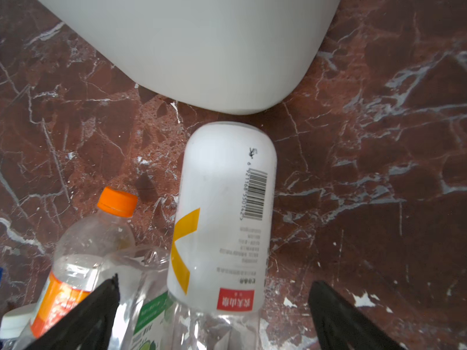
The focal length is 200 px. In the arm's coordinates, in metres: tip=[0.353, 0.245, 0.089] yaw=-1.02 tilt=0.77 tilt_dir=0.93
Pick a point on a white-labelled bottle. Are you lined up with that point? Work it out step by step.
White-labelled bottle: pixel (219, 254)
Spot straight below the gripper: (217, 281)
Gap right in the picture: about 0.001 m
Gap up in the picture: about 0.013 m
Picture right, in the arm's axes = (cos(yaw), sin(yaw)) = (cos(-1.02), sin(-1.02)) = (0.523, -0.852)
Picture up, in the arm's axes = (-sin(yaw), cos(yaw)) = (0.852, 0.523)
Move = gap right * picture right + gap up * picture up = 0.001 * (0.523, -0.852) + 0.013 * (0.852, 0.523) = (0.012, 0.006) m
Goal = tip + move = (0.353, 0.245) + (0.012, 0.006) = (0.365, 0.251) m
Length of the move = sqrt(0.012^2 + 0.006^2) = 0.013 m
Lined up (within 0.02 m)? 0.013 < 0.02, so yes
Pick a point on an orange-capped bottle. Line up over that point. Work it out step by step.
Orange-capped bottle: pixel (100, 234)
Spot straight below the gripper: (217, 281)
Gap right in the picture: about -0.103 m
Gap up in the picture: about 0.022 m
Picture right, in the arm's axes = (cos(yaw), sin(yaw)) = (cos(-1.02), sin(-1.02)) = (0.523, -0.852)
Picture up, in the arm's axes = (-sin(yaw), cos(yaw)) = (0.852, 0.523)
Move = gap right * picture right + gap up * picture up = -0.103 * (0.523, -0.852) + 0.022 * (0.852, 0.523) = (-0.035, 0.099) m
Goal = tip + move = (0.353, 0.245) + (-0.035, 0.099) = (0.318, 0.344) m
Length of the move = sqrt((-0.035)^2 + 0.099^2) = 0.105 m
Lined up before moving (within 0.02 m)? 0.105 >= 0.02, so no
